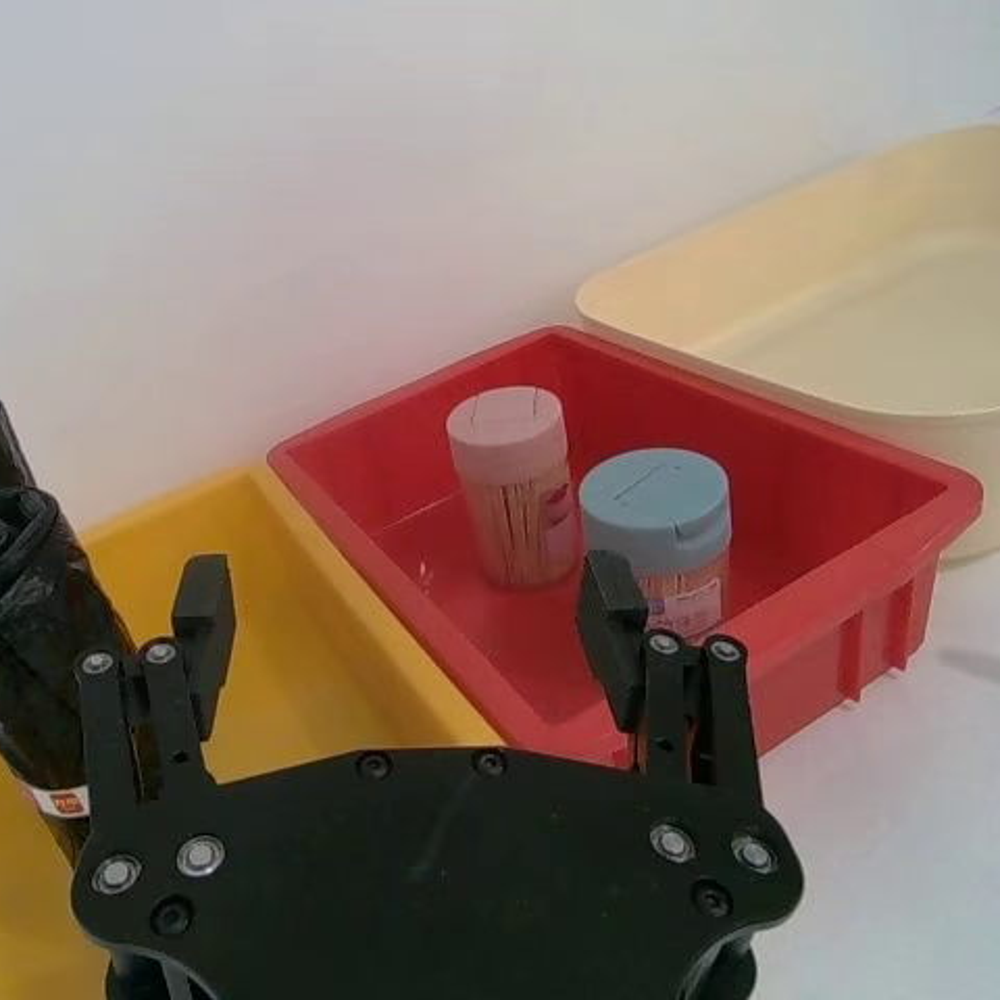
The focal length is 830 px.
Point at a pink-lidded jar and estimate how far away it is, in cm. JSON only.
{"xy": [509, 432], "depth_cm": 34.1}
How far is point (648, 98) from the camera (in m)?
0.493
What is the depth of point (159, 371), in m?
0.433
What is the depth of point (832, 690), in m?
0.284
